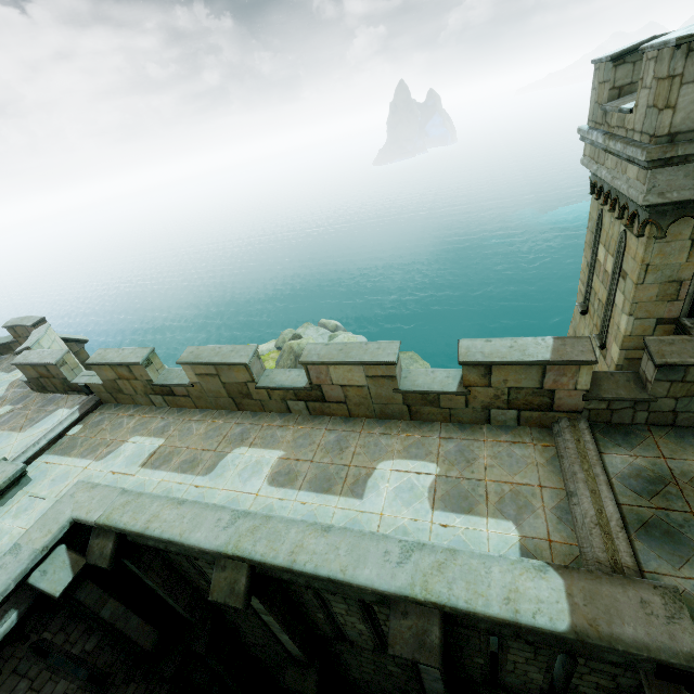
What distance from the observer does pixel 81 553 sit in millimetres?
7227

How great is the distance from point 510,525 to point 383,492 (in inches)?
89.6

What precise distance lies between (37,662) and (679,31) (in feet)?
50.4

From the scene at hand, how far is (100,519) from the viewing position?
7.09 metres

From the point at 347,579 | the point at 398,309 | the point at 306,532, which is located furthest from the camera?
the point at 398,309

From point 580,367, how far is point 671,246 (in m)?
2.45

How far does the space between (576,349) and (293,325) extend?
5980 centimetres

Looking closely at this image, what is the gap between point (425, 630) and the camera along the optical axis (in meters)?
4.82

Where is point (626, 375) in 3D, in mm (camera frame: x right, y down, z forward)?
(5322, 548, 6613)

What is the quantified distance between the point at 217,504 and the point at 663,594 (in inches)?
270

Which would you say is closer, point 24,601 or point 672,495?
point 672,495

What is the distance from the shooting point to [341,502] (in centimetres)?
689

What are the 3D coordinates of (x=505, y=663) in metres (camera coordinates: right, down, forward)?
(2.77, 5.52, 6.05)

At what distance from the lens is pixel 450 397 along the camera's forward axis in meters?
7.55

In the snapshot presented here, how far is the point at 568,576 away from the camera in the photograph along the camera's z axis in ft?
15.1

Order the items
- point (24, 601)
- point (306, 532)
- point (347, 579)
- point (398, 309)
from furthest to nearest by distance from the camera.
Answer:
point (398, 309) → point (24, 601) → point (306, 532) → point (347, 579)

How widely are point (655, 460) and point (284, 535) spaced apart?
256 inches

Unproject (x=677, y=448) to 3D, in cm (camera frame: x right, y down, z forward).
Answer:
(577, 177, 607)

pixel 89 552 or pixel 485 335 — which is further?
pixel 485 335

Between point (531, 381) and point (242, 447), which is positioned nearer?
point (531, 381)

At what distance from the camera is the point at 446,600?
15.3ft

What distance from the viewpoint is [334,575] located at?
17.2 feet

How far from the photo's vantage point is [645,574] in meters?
4.71
